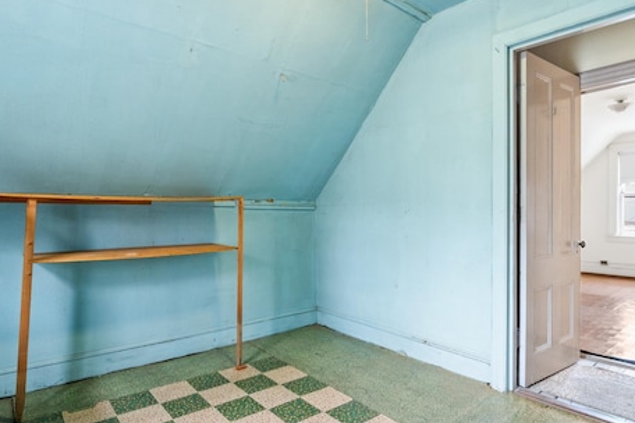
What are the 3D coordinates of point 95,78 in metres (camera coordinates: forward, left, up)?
(2.29, 1.19, 0.71)

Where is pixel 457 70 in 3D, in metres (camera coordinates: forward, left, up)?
(2.77, -0.95, 0.95)

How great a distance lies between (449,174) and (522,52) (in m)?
0.87

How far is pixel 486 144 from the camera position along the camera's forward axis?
259 cm

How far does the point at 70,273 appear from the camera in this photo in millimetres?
2777

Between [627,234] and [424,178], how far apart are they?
6169 mm

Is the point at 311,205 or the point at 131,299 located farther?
the point at 311,205

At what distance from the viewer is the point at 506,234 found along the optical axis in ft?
8.08

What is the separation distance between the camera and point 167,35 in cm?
230

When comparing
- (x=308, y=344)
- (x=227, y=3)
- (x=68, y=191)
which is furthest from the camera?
(x=308, y=344)

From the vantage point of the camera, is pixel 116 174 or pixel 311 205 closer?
pixel 116 174

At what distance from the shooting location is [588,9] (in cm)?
214

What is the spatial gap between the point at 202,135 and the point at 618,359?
3.47m

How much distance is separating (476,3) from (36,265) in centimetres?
325

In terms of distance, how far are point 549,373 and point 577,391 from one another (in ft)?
0.76

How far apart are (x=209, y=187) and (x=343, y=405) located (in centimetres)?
191

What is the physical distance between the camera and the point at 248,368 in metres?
2.97

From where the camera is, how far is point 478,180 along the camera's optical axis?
264 centimetres

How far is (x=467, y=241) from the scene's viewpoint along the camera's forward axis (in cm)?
272

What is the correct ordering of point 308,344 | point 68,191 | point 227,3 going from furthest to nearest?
point 308,344
point 68,191
point 227,3

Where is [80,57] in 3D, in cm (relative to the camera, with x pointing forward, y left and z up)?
(219, 121, 79)

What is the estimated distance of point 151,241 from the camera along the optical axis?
122 inches
